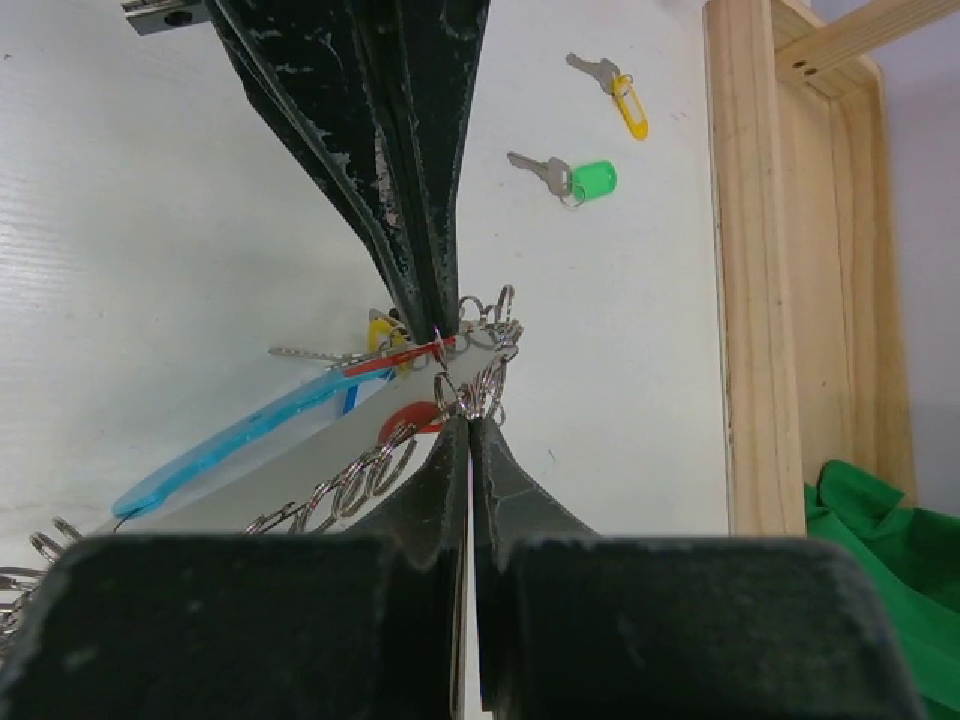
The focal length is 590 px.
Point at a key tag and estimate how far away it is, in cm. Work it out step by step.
Pixel: (624, 96)
Opposite edges: (618, 75), (642, 139)
Apparent span = √((642 - 618)² + (139 - 75)²) = 68 px
True span ≈ 4.8 cm
Distance from the camera = focal length · true span / apparent span = 590 · 4.8 / 68 = 41.6 cm
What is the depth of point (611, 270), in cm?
40.4
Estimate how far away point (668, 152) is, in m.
0.455
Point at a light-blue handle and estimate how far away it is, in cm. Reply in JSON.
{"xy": [161, 483], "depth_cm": 20.7}
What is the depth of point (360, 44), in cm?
9.3
